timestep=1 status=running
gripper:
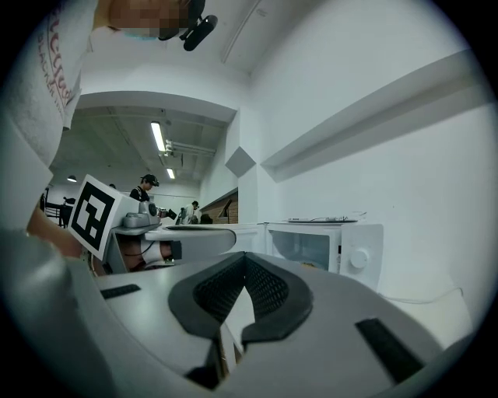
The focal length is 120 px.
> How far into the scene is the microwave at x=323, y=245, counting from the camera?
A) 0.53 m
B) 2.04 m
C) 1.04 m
A
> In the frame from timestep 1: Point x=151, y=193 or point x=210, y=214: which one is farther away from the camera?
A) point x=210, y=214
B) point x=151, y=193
B
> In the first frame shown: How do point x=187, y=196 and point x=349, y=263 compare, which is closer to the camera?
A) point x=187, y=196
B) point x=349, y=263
B
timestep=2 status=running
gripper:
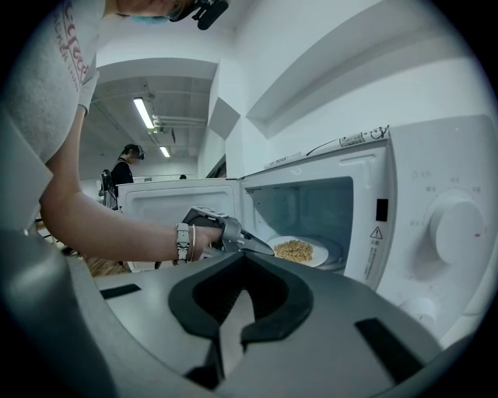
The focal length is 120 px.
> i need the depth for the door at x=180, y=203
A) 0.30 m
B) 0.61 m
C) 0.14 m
A
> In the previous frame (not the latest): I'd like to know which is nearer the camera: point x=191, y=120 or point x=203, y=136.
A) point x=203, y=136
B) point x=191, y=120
B
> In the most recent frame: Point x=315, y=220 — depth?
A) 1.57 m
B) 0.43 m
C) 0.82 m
B
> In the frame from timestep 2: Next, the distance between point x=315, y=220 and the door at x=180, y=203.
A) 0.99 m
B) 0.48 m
B
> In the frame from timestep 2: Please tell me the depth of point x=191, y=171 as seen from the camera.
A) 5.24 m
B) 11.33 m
A
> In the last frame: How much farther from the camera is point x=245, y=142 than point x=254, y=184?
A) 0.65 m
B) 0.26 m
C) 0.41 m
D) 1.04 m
C
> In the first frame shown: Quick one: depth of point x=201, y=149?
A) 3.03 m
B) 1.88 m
A
